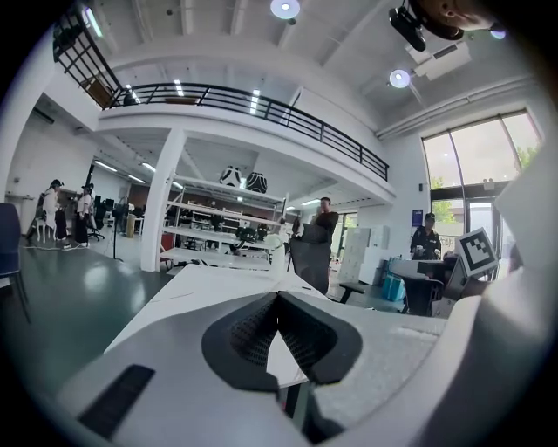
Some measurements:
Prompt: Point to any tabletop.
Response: <201, 292>

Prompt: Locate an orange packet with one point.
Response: Orange packet not found.

